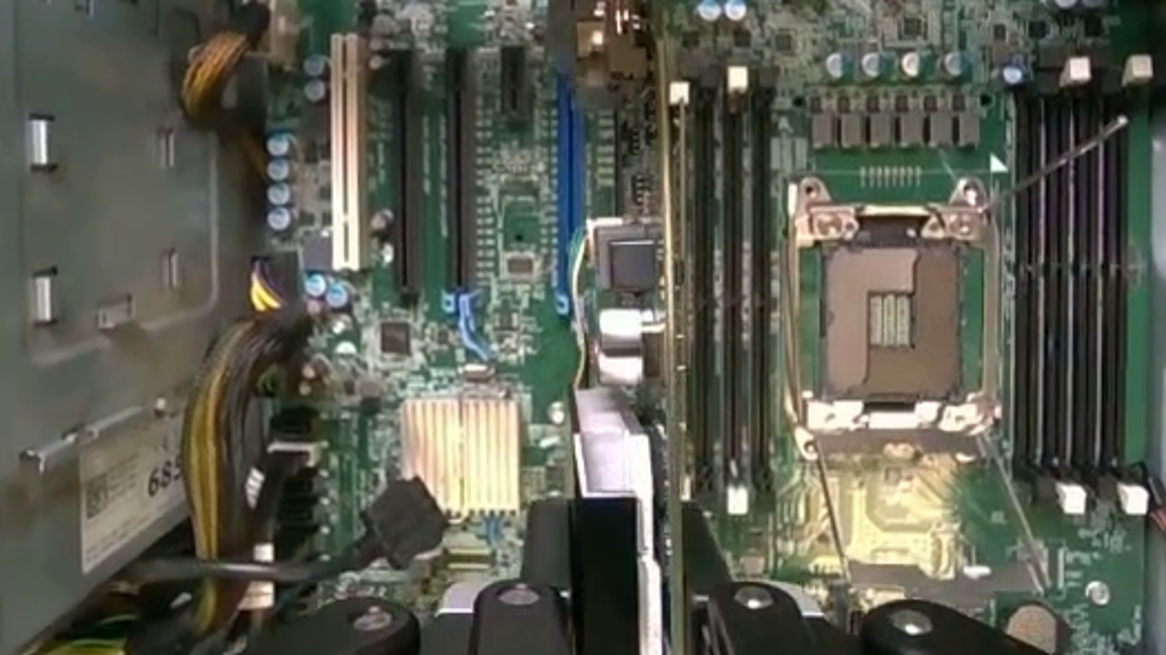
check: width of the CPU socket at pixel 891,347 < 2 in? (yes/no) No.
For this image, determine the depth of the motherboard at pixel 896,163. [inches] 12.4
